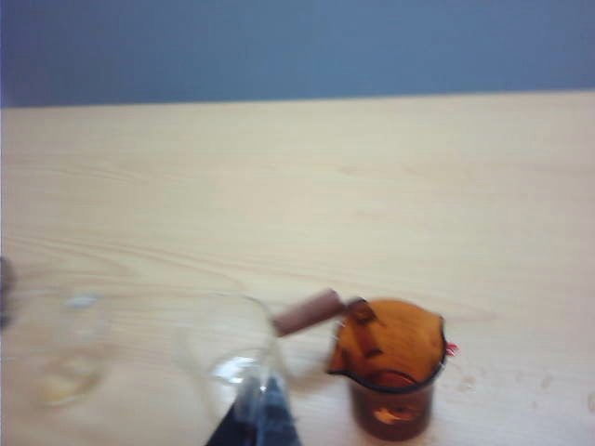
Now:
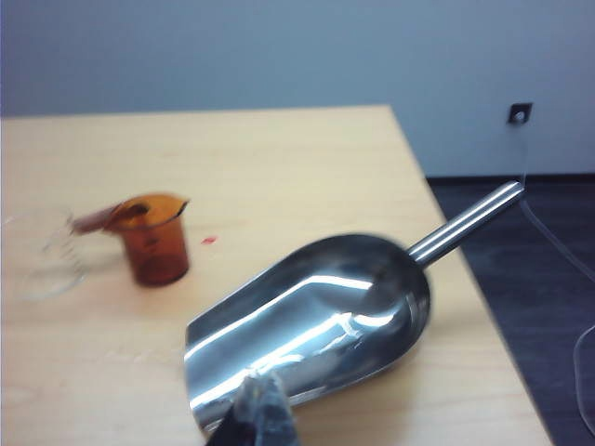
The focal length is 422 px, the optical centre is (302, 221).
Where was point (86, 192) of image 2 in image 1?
[264, 229]
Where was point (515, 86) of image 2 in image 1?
out of view
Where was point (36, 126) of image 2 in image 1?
[197, 118]
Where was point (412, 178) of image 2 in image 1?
out of view
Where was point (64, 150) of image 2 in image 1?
[230, 155]
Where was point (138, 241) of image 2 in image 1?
[378, 396]
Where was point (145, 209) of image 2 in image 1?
[373, 319]
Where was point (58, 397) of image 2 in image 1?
out of view
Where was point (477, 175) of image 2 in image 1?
out of view
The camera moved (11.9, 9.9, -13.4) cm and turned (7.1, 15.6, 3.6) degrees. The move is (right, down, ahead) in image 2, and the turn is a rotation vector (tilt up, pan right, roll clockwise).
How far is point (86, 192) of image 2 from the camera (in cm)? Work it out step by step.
Match in image 1: (264, 229)
Lens distortion: small
Without the rotation = (264, 229) rotated by (-7.1, -15.6, -3.6) degrees = (143, 291)
Parallax in y = 291 - 192 = 99 px
Pixels from centre = 291 - 221 = 70 px
Depth = (focal length · move down - pixels from centre · move ahead) / parallax = (422 · 9.9 - 70 · (-13.4)) / 99 = (4177.8 - (-938)) / 99 = 5115.8 / 99 = 51.7 cm
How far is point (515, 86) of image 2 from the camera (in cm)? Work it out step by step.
Match in image 1: out of view, so can't triangulate
Depth ≈ 176.3 cm
